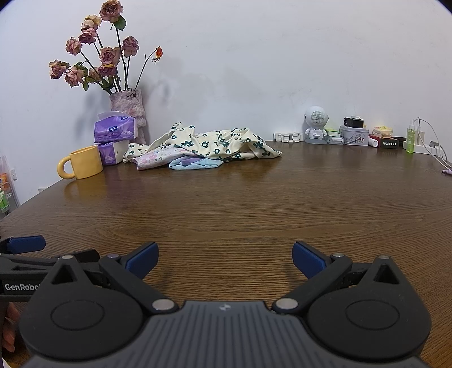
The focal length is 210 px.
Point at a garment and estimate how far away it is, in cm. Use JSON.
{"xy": [186, 162], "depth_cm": 48.3}
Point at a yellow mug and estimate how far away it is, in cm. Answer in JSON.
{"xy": [85, 160], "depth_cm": 49.4}
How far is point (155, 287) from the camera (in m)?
0.165
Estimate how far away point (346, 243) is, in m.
0.196
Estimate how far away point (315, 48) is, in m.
0.600
